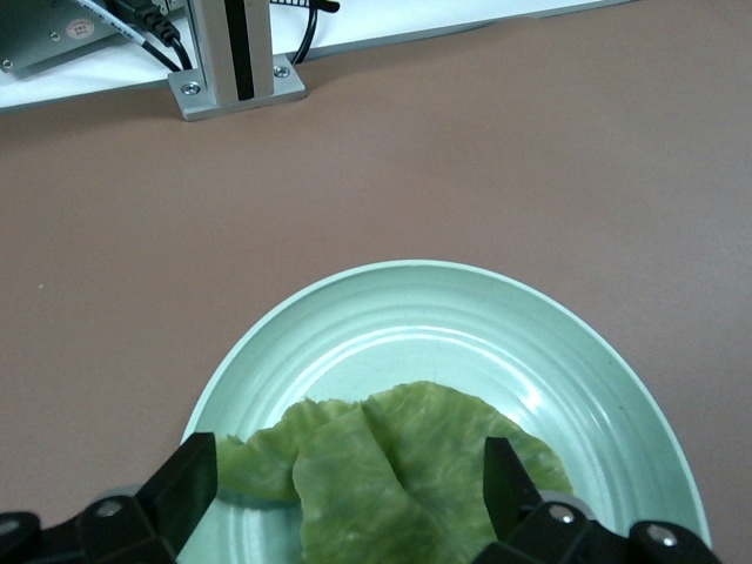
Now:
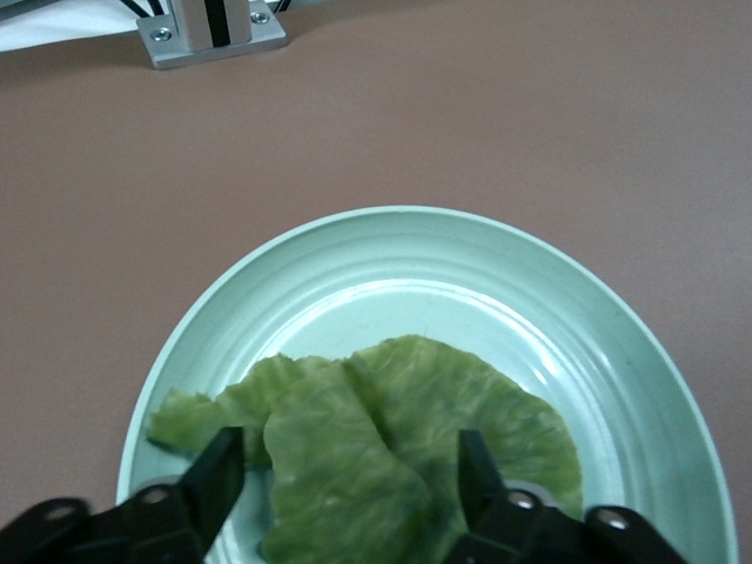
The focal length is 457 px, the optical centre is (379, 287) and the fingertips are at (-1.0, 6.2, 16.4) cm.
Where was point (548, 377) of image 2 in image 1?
[546, 419]
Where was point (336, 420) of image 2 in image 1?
[357, 461]
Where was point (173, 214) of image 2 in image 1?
[204, 262]
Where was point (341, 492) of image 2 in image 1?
[361, 528]
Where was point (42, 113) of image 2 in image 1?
[83, 163]
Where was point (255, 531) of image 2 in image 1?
[282, 563]
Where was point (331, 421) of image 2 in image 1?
[353, 462]
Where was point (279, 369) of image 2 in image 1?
[306, 414]
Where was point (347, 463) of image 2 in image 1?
[367, 502]
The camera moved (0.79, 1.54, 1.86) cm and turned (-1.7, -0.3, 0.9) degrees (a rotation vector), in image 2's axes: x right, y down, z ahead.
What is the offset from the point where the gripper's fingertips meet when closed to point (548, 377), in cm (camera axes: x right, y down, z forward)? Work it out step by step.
Same point in image 1: (546, 419)
Lens distortion: small
Corrected for the turn = (546, 419) rotated by (1.7, 0.3, -0.9) degrees = (549, 402)
Shift in y = 402 − 377 = 25 px
Pixels from centre = 402 − 287 = 115 px
Depth = (focal length × move down − pixels from centre × move ahead) ÷ shift = (457 × 1.54 − 115 × 1.86) ÷ 25 = (703.78 − 213.9) ÷ 25 = 489.88 ÷ 25 = 19.6 cm
Right of the camera = (x − centre x) × depth ÷ focal length = (548 − 379) × 19.6 ÷ 457 = 7.2 cm
Down from the camera = (y − centre y) × depth ÷ focal length = (377 − 287) × 19.6 ÷ 457 = 3.9 cm
Offset = (right, down, depth) − fingertips = (7.2, 3.9, 19.6) − (-1.0, 6.2, 16.4) = (8.2, -2.3, 3.2) cm
Between the fingers? no
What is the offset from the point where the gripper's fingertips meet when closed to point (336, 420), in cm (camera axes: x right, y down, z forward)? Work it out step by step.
Same point in image 1: (357, 461)
Lens distortion: small
Corrected for the turn = (357, 461) rotated by (1.7, 0.3, -0.9) degrees = (362, 446)
Shift in x = 362 − 336 = 26 px
Pixels from centre = 362 − 379 = -17 px
Depth = (focal length × move right − pixels from centre × move ahead) ÷ shift = (457 × 0.79 − (-17) × 1.86) ÷ 26 = (361.03 − (-31.62)) ÷ 26 = 392.65 ÷ 26 = 15.1 cm
Right of the camera = (x − centre x) × depth ÷ focal length = (336 − 379) × 15.1 ÷ 457 = -1.4 cm
Down from the camera = (y − centre y) × depth ÷ focal length = (420 − 287) × 15.1 ÷ 457 = 4.4 cm
Offset = (right, down, depth) − fingertips = (-1.4, 4.4, 15.1) − (-1.0, 6.2, 16.4) = (-0.4, -1.8, -1.3) cm
Between the fingers? no
